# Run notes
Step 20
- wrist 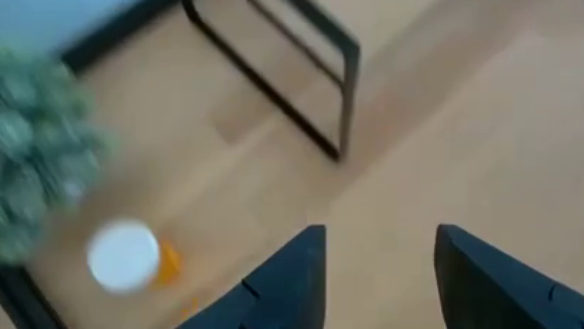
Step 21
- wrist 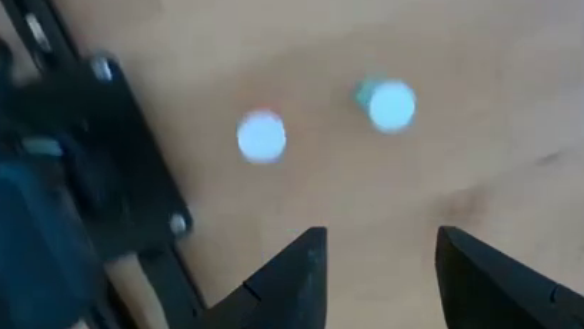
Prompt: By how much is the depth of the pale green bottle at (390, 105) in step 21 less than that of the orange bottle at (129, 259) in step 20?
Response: 4.5cm

